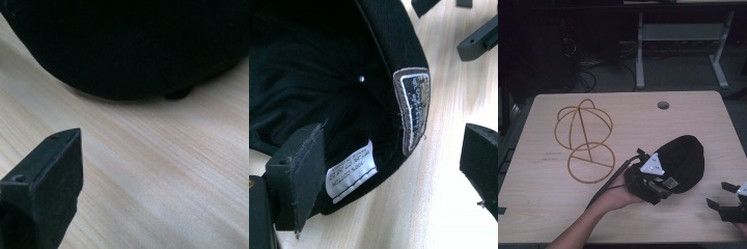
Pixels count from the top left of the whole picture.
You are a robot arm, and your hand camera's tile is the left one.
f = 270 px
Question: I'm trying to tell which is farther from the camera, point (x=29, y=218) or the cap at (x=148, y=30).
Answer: The cap at (x=148, y=30)

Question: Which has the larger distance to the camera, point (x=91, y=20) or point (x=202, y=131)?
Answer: Point (x=202, y=131)

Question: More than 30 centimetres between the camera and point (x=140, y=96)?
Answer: No

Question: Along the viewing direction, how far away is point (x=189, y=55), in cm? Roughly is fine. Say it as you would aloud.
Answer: Fourteen centimetres

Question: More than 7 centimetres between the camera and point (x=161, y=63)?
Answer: Yes

